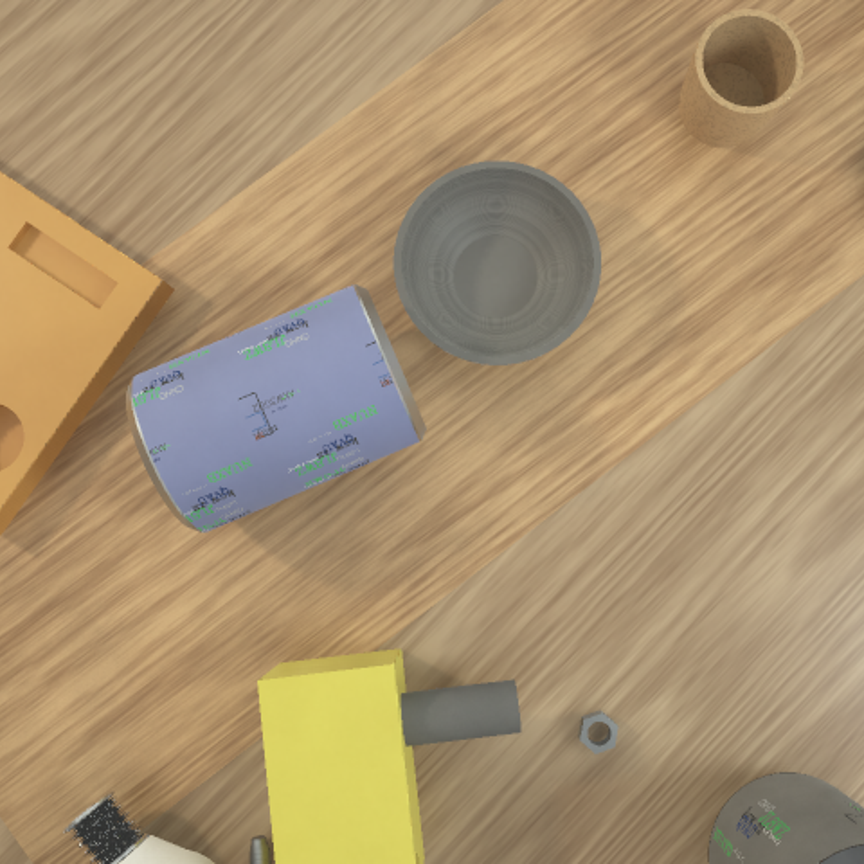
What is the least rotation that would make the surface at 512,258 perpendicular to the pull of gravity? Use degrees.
0
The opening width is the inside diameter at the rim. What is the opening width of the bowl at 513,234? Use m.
0.087
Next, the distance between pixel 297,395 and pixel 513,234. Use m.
0.143
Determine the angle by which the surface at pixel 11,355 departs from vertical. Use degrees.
90
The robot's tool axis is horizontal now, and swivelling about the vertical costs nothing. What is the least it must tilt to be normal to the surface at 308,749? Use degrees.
90
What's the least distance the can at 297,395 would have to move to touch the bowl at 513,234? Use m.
0.012
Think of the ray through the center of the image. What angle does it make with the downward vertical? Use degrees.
5
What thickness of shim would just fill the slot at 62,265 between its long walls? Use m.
0.015
